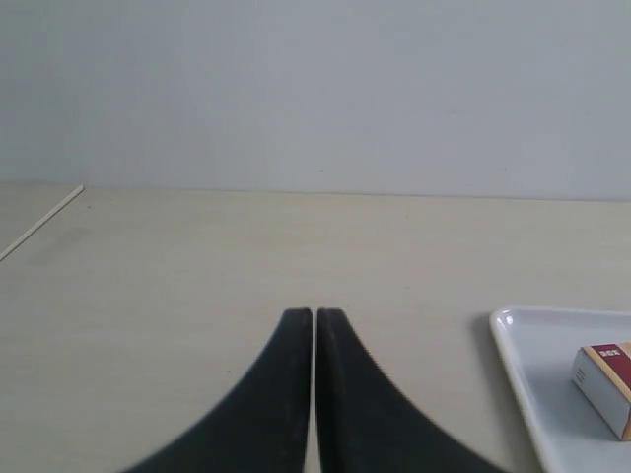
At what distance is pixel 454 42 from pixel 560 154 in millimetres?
209

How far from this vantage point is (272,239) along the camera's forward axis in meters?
0.557

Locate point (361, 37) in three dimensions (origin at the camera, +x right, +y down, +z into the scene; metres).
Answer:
(0.054, -0.200, 0.552)

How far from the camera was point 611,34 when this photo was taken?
0.547 meters

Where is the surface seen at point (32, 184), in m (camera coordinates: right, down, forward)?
(-0.384, -0.041, 0.668)

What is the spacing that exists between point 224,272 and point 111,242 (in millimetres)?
143

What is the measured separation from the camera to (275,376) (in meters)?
0.083

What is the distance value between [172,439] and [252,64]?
407 mm

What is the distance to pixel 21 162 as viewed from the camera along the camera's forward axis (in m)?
0.643

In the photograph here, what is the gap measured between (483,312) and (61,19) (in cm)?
54.3

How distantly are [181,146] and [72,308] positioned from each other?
259mm

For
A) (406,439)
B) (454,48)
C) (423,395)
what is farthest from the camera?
(454,48)

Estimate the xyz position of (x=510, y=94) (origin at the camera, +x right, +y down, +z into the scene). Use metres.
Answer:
(0.235, -0.144, 0.585)

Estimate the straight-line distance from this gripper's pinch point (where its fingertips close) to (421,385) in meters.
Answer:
0.280

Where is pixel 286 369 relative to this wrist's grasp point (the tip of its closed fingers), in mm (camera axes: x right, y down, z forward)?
(-6, -5, -34)

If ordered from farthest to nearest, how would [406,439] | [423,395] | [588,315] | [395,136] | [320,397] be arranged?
[395,136] > [588,315] > [423,395] > [320,397] > [406,439]

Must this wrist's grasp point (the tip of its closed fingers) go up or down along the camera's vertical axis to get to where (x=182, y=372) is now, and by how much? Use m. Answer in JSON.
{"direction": "down", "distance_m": 0.090}

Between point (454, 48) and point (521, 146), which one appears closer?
point (454, 48)

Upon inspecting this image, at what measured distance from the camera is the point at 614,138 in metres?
0.615

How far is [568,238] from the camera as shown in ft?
1.889

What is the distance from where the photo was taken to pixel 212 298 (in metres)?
0.458

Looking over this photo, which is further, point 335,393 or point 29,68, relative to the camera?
point 29,68

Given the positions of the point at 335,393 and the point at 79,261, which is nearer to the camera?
the point at 335,393

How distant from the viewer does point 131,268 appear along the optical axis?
1.638 ft

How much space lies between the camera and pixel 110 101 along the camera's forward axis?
0.596 meters

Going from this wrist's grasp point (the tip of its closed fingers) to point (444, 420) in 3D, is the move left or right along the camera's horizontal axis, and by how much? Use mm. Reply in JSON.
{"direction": "right", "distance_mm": 90}

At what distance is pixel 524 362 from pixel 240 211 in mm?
367
